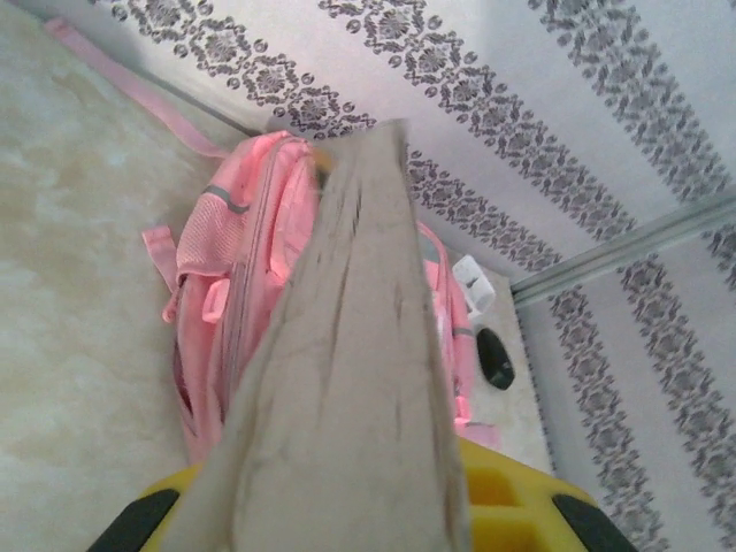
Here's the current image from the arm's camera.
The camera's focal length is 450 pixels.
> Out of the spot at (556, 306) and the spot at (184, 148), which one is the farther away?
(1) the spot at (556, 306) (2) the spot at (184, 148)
(1)
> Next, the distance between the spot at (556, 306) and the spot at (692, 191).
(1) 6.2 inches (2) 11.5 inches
(2)
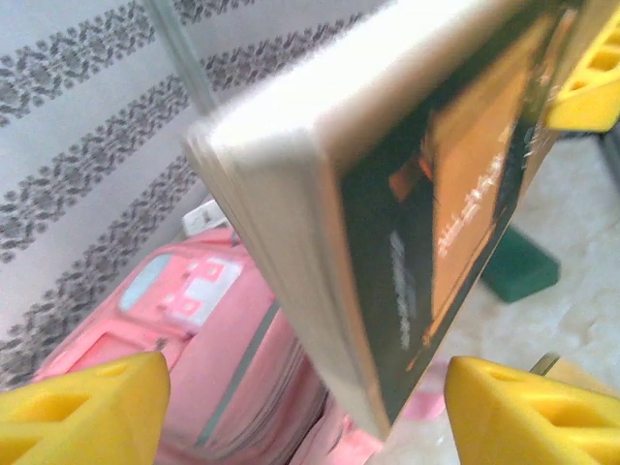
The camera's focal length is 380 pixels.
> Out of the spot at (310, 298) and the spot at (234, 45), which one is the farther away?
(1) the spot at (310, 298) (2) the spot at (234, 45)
(2)
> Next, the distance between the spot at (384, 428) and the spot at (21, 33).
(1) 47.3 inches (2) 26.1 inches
(2)
